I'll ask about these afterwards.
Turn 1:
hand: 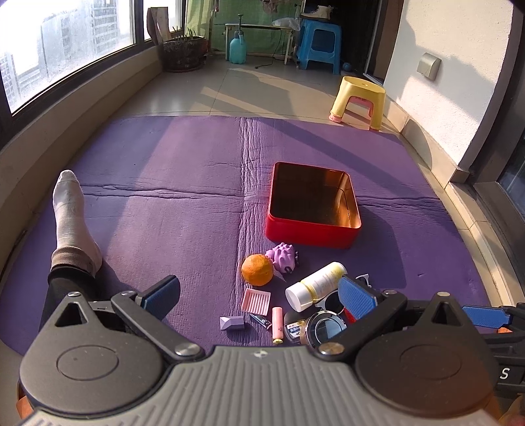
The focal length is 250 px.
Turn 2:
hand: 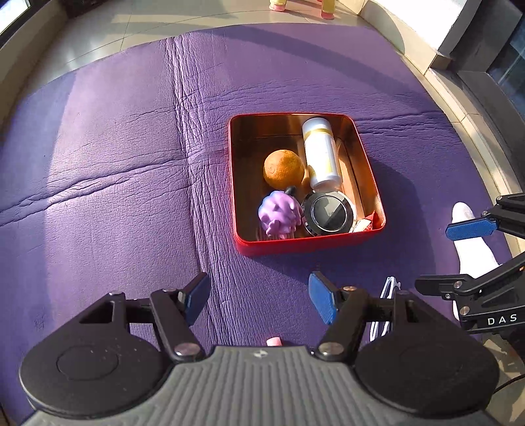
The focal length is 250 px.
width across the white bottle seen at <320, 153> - 44 mm
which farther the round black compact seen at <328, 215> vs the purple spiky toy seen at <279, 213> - the round black compact
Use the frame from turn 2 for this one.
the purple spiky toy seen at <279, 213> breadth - 51 mm
